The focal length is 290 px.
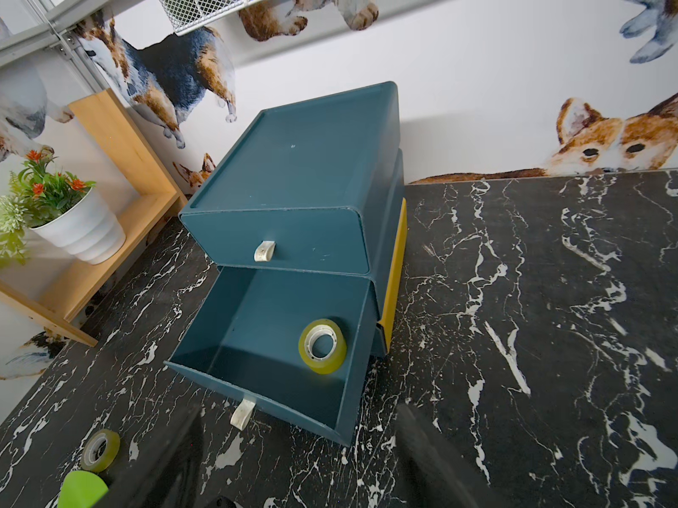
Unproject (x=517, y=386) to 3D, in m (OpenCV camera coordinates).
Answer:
(0.180, 0.128, 0.320)

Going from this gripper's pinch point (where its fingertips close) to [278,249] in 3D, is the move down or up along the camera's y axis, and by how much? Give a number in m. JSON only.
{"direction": "up", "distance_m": 0.056}

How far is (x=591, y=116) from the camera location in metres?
0.462

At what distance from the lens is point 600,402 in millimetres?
301

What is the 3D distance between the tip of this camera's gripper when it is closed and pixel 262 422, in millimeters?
299

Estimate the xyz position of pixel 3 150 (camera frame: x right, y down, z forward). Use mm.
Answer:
(-635, -185, 455)

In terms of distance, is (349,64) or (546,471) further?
(349,64)

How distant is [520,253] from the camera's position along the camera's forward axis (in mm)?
422

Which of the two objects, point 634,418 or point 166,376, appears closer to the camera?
point 634,418

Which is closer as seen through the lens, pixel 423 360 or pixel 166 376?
pixel 423 360

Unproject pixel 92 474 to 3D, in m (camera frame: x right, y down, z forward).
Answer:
(-0.320, 0.268, 0.324)

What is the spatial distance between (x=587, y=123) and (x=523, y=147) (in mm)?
73

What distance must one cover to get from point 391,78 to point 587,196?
0.327 m

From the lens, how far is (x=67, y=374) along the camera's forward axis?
45.8 cm

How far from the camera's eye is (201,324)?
0.312m

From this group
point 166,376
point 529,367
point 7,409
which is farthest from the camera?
point 7,409

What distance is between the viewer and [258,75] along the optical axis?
20.97 inches

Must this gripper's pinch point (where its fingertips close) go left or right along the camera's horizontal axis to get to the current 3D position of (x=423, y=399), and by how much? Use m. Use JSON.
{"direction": "right", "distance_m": 0.102}

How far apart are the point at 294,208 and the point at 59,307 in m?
0.561

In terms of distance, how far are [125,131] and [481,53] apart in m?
0.681

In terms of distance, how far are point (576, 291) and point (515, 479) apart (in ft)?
0.693

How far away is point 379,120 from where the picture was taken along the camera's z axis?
0.284 metres

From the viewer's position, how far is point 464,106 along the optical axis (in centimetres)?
48.8

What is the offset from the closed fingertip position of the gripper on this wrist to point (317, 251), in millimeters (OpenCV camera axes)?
(-9, -54, 162)

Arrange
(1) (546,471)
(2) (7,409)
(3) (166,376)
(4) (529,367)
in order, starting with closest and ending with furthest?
(1) (546,471)
(4) (529,367)
(3) (166,376)
(2) (7,409)

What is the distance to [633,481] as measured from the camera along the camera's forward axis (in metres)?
0.264

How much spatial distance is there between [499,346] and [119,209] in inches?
32.74
